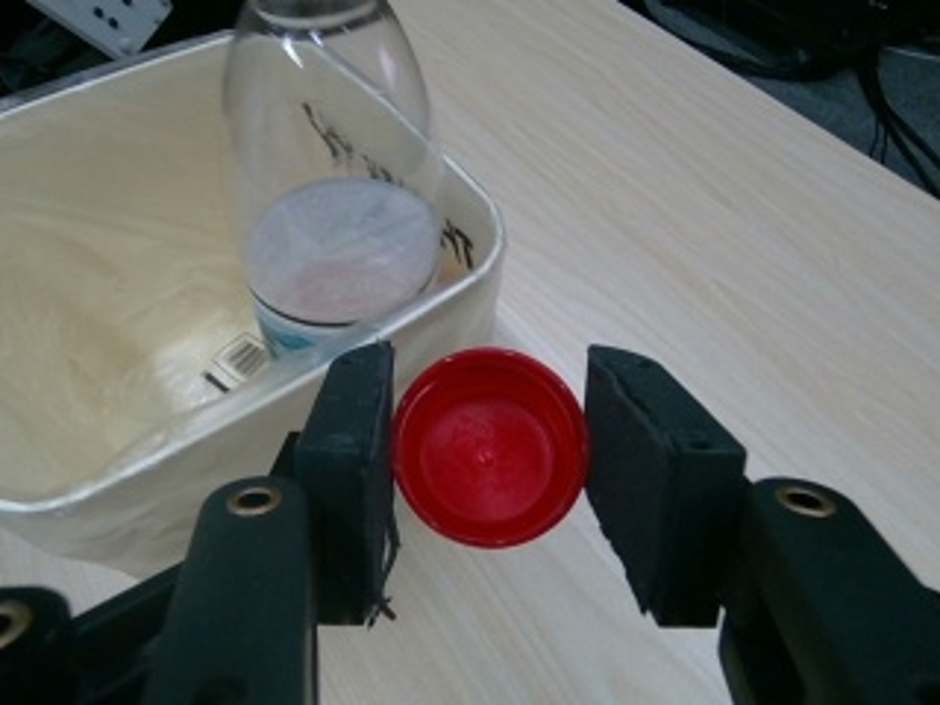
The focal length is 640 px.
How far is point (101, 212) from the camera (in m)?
0.259
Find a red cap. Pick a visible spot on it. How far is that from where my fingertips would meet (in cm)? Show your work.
Where the fingertips would meet: at (484, 389), depth ≈ 11.2 cm
Red cap: at (489, 445), depth ≈ 9.5 cm
Ahead = object depth - fingertip depth = 9.5 - 11.2 = -1.7 cm
Right of the fingertips ≈ -0.1 cm
Down from the fingertips ≈ 0.7 cm
Total distance = √(ahead² + right² + down²) = √((-1.7)² + (-0.1)² + 0.7²) = 1.8 cm
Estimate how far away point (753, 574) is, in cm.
6.9
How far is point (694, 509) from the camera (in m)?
0.073
